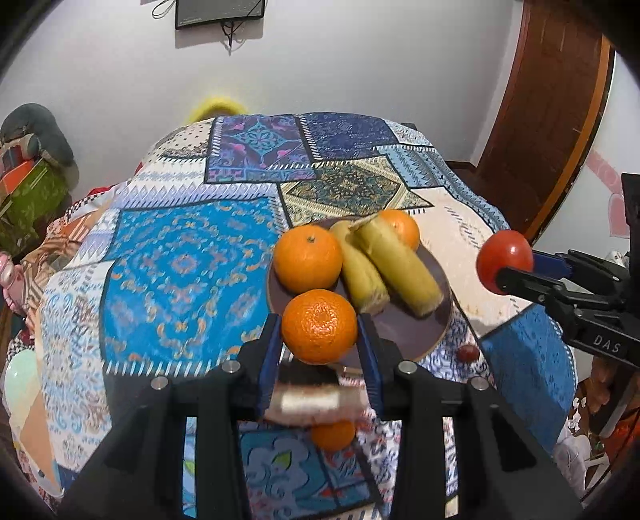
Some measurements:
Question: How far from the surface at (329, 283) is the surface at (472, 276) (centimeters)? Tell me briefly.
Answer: About 20.9 centimetres, straight-line.

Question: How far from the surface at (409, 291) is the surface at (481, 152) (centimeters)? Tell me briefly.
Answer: About 226.3 centimetres, straight-line.

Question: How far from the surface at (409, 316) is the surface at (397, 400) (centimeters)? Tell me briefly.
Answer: About 19.0 centimetres, straight-line.

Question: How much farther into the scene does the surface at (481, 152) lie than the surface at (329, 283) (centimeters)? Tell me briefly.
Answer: Depth difference is 150.1 centimetres.

